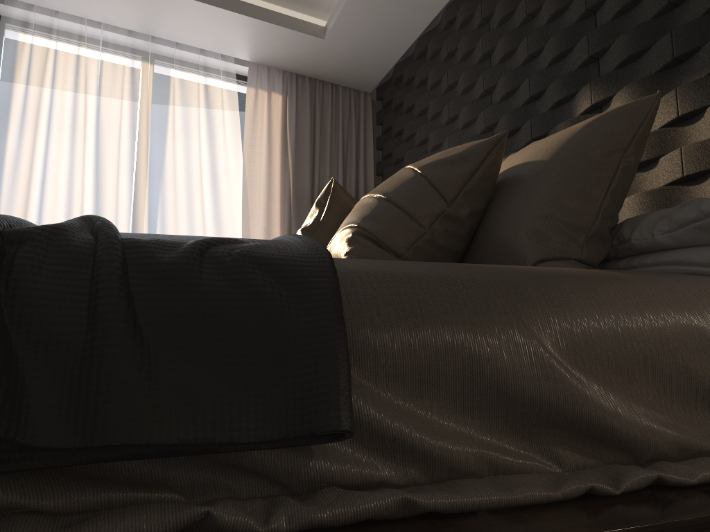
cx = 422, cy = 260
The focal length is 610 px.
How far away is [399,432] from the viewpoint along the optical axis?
71cm

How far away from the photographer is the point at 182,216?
12.8 feet

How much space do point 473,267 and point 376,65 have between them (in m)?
3.66

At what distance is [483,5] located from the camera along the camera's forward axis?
125 inches

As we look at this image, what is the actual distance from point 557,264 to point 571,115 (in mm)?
1328

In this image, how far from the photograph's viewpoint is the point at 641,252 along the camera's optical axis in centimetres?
150

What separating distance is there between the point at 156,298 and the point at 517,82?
2.48 metres

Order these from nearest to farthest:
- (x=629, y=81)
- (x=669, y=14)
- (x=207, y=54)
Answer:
(x=669, y=14) < (x=629, y=81) < (x=207, y=54)

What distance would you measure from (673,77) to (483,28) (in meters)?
1.46

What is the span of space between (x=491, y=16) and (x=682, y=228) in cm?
219

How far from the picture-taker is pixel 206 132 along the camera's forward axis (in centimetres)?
408

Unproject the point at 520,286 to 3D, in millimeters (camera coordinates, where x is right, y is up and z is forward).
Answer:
(145, -39, 900)

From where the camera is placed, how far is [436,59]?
3764 mm

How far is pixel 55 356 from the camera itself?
0.58 metres

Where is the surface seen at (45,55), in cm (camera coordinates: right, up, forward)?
(-220, 119, 356)

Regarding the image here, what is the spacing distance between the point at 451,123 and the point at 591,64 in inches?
48.0

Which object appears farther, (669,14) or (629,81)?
(629,81)

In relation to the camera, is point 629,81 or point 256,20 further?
point 256,20

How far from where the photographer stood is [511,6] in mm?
2934

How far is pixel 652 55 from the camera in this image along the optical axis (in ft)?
6.86

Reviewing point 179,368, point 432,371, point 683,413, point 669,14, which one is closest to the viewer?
point 179,368

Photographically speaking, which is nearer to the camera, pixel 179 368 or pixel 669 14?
pixel 179 368

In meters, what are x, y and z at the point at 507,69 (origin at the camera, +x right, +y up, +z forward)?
(0.42, 0.93, 2.98)
